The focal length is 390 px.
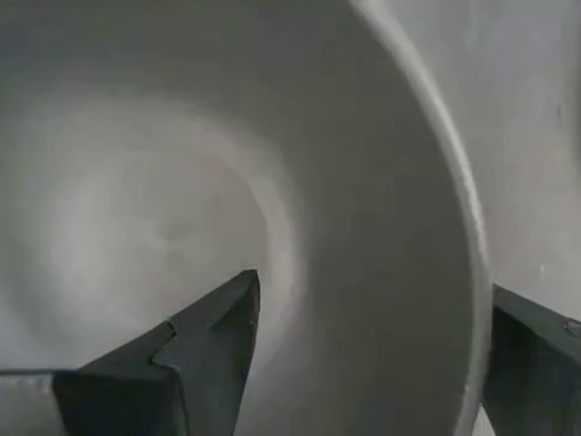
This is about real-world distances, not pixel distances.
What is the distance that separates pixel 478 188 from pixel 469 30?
0.165 ft

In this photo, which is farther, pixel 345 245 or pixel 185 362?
pixel 345 245

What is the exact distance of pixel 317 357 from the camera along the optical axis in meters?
0.119

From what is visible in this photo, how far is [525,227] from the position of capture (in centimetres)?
12.8

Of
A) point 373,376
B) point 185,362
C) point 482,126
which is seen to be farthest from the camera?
point 482,126

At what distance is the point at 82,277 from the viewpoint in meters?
0.138

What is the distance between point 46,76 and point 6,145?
1.01 inches

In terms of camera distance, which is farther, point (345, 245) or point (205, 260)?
point (205, 260)

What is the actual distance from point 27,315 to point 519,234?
0.168m

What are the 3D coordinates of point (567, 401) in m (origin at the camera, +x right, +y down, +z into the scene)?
(0.044, 0.029, 0.059)

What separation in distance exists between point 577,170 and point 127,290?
0.158m

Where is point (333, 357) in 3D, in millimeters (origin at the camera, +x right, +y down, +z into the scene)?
(13, 41, 115)

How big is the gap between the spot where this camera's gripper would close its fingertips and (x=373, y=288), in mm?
5

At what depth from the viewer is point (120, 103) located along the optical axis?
123 millimetres

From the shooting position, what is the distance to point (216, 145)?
127 millimetres

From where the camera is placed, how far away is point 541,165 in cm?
12.4

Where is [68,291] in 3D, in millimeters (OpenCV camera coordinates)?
(-75, 25, 138)

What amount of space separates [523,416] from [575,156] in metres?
0.093

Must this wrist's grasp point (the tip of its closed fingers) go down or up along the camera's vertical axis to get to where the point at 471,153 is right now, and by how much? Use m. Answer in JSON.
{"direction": "up", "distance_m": 0.042}

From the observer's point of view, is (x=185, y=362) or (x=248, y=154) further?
(x=248, y=154)

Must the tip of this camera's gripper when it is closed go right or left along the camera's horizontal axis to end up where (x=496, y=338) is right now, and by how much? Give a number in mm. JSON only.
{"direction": "right", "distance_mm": 25}

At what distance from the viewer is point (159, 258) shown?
136 millimetres

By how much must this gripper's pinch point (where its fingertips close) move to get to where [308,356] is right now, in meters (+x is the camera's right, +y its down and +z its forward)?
(-0.013, 0.023, 0.013)

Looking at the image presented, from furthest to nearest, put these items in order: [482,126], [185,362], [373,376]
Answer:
[482,126]
[373,376]
[185,362]

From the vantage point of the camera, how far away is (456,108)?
124 mm

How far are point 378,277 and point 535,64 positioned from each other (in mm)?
86

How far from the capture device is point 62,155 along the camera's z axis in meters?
0.129
